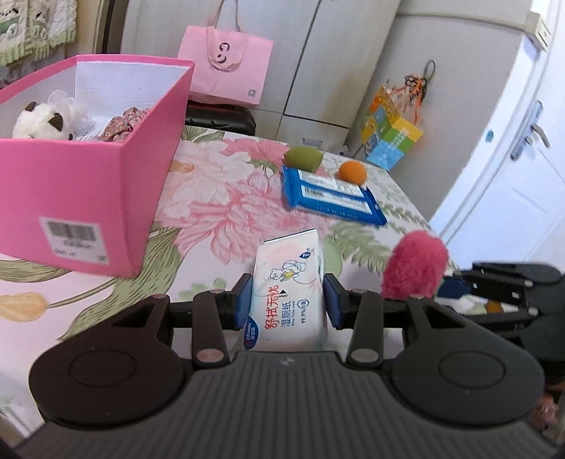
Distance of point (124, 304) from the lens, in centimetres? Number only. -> 15.0
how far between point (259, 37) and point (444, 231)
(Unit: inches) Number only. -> 35.2
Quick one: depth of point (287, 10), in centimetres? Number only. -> 74.4
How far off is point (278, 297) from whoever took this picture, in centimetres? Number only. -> 13.5
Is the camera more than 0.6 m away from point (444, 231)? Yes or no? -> Yes
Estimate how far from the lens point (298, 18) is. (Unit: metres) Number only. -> 0.775
